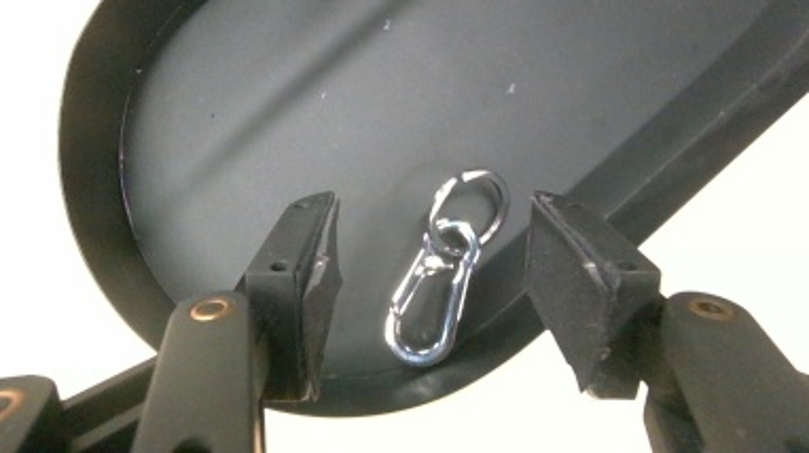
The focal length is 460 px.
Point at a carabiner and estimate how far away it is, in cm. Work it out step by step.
Location: (435, 263)
Edge pixels: (410, 362), (452, 220)
Size in the image = √((452 − 410)² + (362 − 220)²) = 148 px
True size ≈ 4.8 cm
Depth = focal length × true size / size in the image = 460 × 4.8 / 148 = 14.9 cm
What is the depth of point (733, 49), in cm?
16.6
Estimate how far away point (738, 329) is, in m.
0.06
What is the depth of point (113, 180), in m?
0.15
